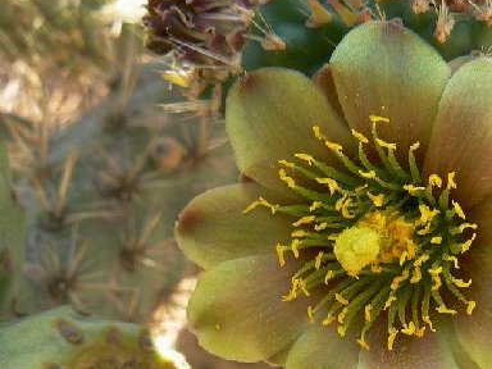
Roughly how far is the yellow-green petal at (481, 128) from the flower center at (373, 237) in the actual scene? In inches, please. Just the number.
0.6
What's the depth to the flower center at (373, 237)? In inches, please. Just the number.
6.5
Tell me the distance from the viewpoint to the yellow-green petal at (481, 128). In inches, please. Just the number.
6.4
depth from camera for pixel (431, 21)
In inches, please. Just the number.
6.7
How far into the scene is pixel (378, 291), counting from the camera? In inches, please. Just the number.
6.8
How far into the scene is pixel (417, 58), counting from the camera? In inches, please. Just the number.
6.5
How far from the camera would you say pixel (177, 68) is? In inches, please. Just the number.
7.1
